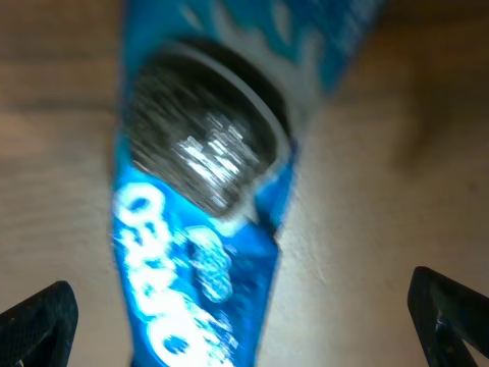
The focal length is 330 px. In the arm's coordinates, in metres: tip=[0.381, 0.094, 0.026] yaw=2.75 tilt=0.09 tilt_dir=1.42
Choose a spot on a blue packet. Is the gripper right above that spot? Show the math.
Blue packet: pixel (234, 62)
Going straight down, the gripper lands at: (232, 267)
Error right in the image ≈ 0.000 m
Error up in the image ≈ 0.065 m
Image right, in the arm's axes = (cos(yaw), sin(yaw)) = (cos(2.75), sin(2.75)) = (-0.924, 0.382)
Image up, in the arm's axes = (-sin(yaw), cos(yaw)) = (-0.382, -0.924)
Move = error right × image right + error up × image up = 0.000 × (-0.924, 0.382) + 0.065 × (-0.382, -0.924) = (-0.025, -0.060) m
New position = tip + move = (0.381, 0.094) + (-0.025, -0.060) = (0.356, 0.034) m
Length of the move = √((-0.025)² + (-0.060)²) = 0.065 m
Lined up (within 0.02 m)? 0.065 ≥ 0.02, so no
